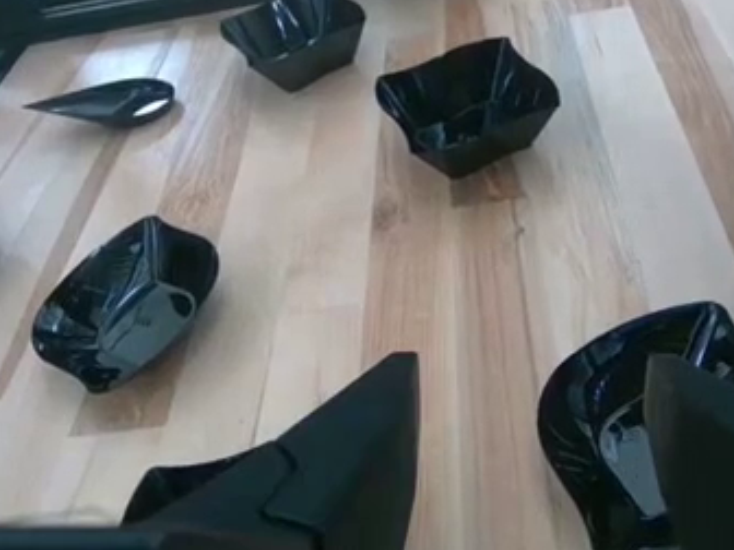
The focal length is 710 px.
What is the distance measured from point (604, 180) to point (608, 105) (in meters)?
0.068

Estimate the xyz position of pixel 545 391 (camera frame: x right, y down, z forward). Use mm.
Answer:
(67, 44, 260)

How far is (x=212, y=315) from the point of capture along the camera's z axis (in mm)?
367

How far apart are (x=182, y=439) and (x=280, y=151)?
7.81 inches

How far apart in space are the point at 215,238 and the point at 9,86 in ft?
0.997

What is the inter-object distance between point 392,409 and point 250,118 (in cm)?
42.5

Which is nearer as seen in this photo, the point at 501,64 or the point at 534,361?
the point at 534,361

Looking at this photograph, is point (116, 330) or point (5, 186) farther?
point (5, 186)

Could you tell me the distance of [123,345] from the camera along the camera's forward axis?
0.338 meters

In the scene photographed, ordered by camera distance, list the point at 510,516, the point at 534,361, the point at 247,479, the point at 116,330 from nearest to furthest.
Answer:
the point at 247,479 < the point at 510,516 < the point at 534,361 < the point at 116,330

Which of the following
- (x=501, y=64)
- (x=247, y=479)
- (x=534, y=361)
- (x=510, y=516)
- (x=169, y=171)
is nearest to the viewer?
(x=247, y=479)

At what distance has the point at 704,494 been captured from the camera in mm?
81

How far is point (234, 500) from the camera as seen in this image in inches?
2.56

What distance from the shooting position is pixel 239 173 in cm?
44.5

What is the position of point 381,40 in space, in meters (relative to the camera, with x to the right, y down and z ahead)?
(0.012, -0.171, 0.519)

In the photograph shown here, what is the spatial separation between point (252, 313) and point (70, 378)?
0.090 meters

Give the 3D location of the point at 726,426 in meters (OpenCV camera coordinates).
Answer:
(0.040, 0.017, 0.075)

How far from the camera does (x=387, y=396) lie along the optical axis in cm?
8.9

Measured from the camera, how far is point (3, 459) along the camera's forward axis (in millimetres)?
339

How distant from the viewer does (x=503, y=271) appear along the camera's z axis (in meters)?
0.336

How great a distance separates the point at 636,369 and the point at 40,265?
0.334 metres

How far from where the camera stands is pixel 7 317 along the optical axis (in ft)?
1.329

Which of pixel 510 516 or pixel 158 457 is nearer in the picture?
pixel 510 516
